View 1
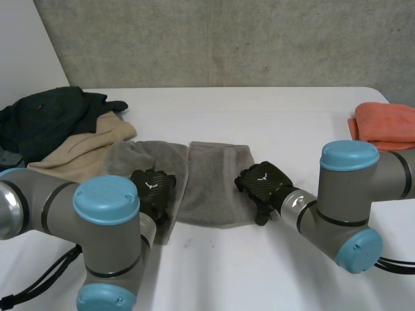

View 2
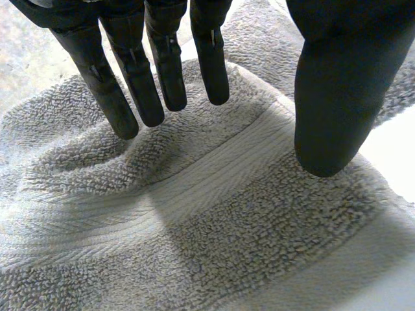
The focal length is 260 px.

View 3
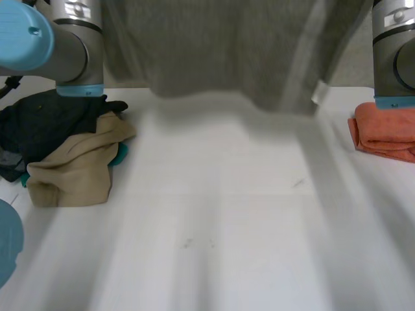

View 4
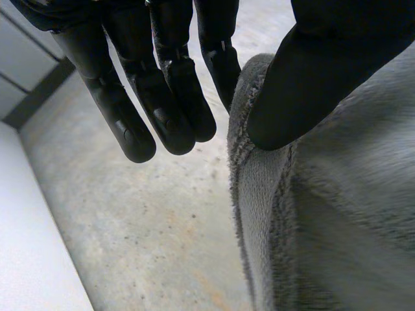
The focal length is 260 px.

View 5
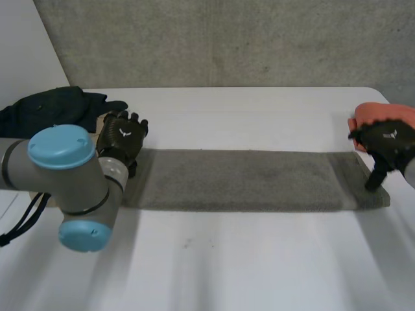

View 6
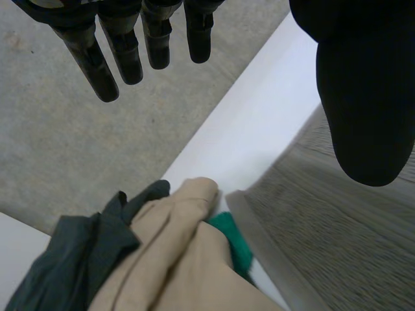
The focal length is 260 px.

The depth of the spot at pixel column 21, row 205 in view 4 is 686 millimeters.
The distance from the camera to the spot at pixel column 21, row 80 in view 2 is 567 millimeters.
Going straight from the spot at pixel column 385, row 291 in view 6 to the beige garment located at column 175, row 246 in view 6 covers 156 millimeters.
